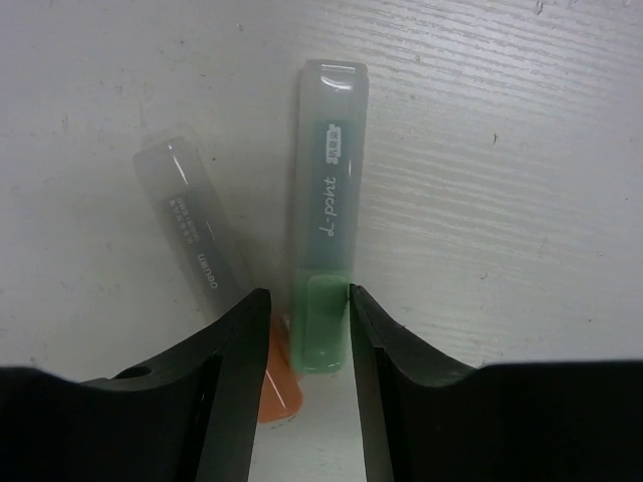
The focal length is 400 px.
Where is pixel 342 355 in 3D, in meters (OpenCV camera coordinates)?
(0.008, 0.046, 0.162)

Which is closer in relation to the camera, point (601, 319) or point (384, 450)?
point (384, 450)

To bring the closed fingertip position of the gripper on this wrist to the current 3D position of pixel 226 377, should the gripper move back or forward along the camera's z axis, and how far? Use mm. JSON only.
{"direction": "back", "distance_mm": 66}

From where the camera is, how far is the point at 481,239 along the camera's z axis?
0.513 feet

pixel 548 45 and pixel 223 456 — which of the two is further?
pixel 548 45

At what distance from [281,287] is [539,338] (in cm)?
11.1

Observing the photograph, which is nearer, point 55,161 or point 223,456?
point 223,456

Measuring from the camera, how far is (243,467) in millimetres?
101

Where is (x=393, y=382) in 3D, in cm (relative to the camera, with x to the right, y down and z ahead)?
(1.2, 2.4, 6.7)

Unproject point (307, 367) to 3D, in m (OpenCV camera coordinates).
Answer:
(-0.006, 0.049, 0.159)

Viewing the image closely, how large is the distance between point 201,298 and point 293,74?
97 mm

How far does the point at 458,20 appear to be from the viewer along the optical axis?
135mm

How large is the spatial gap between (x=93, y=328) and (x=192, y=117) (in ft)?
0.34

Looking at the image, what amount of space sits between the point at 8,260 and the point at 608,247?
24.6 cm

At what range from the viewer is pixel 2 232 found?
0.16m

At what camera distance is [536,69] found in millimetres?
139

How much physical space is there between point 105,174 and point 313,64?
9.0 centimetres

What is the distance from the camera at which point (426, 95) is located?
0.14 m

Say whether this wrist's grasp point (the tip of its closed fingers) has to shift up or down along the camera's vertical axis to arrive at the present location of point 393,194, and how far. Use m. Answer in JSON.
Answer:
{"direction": "up", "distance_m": 0.038}

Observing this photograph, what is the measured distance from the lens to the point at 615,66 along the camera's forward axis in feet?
0.45

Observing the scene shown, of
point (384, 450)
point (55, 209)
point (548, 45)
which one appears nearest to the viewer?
point (384, 450)

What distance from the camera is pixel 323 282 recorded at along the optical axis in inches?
5.97

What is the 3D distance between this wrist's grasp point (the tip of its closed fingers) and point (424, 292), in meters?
0.05

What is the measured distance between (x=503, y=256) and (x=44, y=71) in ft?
0.62

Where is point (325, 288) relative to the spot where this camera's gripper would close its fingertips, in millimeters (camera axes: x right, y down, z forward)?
(6, -2, 3)

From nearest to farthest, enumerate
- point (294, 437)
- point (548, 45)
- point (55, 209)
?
point (548, 45)
point (55, 209)
point (294, 437)

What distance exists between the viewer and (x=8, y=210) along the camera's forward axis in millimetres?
159
